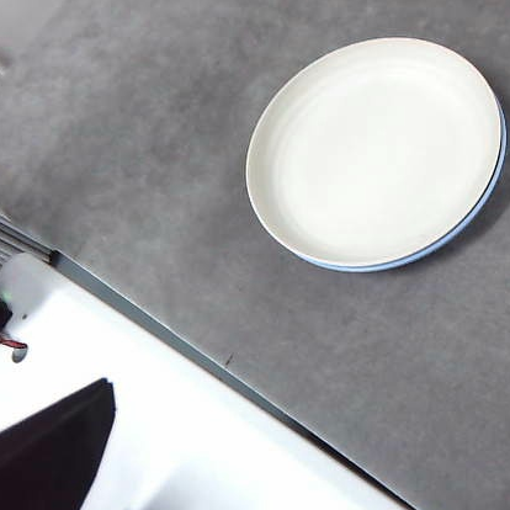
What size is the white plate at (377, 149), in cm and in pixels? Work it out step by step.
Actual size ≈ 19.7 cm
Opposite edges: (285, 244), (467, 62)
Size in pixels = √((467 - 285)² + (244 - 62)²) = 257 px
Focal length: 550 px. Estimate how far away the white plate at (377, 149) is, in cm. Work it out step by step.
Distance = focal length · actual size / size in pixels = 550 · 19.7 / 257 = 42.2 cm
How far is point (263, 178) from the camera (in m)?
0.47
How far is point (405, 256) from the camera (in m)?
0.39
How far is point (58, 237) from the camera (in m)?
0.57
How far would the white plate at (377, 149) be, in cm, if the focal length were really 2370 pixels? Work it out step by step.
Distance = focal length · actual size / size in pixels = 2370 · 19.7 / 257 = 181.7 cm
